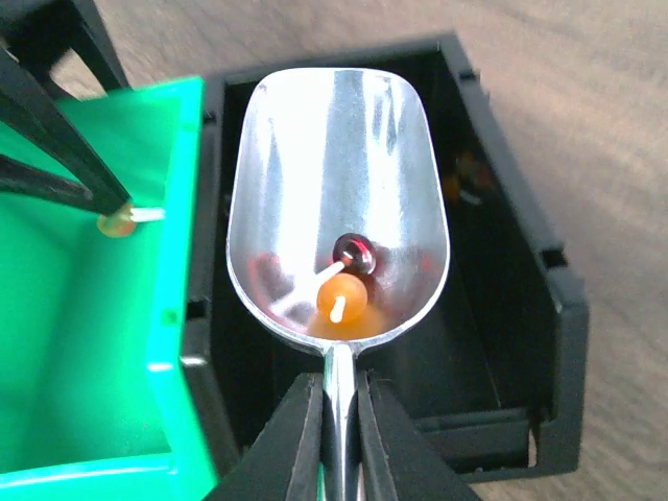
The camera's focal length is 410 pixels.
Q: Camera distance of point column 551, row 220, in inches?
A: The camera is 8.6 in from point column 551, row 220.
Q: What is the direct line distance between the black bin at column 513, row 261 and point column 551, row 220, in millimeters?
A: 98 mm or so.
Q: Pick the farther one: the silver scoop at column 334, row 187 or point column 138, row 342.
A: Point column 138, row 342 is the more distant one.
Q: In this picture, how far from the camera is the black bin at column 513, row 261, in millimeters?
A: Its depth is about 141 mm.
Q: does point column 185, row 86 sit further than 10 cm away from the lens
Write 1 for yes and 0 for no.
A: 1
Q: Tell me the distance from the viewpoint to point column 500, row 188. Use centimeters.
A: It's 14.2 cm away.
